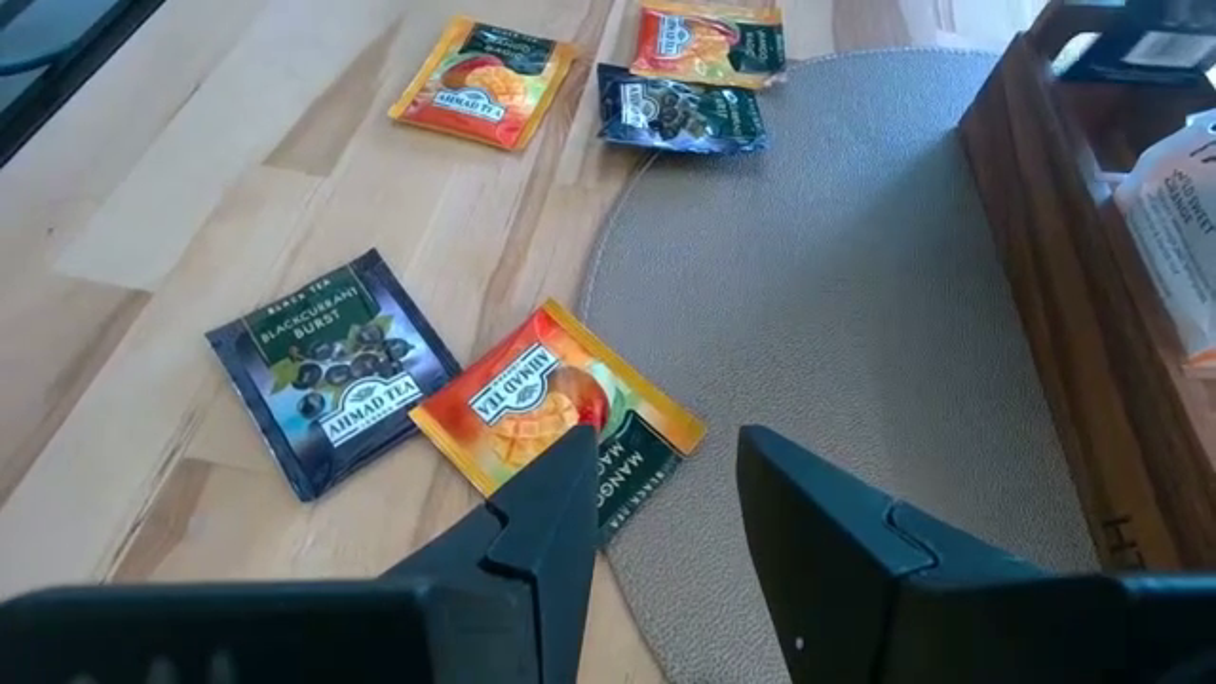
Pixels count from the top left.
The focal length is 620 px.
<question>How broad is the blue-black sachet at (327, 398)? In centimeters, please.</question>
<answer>About 6.4 centimeters.</answer>
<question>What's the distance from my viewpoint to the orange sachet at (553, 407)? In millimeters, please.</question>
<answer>Around 206 millimeters.</answer>
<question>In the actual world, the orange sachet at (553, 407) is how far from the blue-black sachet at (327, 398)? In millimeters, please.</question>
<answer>The distance is about 76 millimeters.</answer>
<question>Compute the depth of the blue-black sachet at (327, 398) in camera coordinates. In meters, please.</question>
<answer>It's roughly 0.206 meters from the lens.</answer>
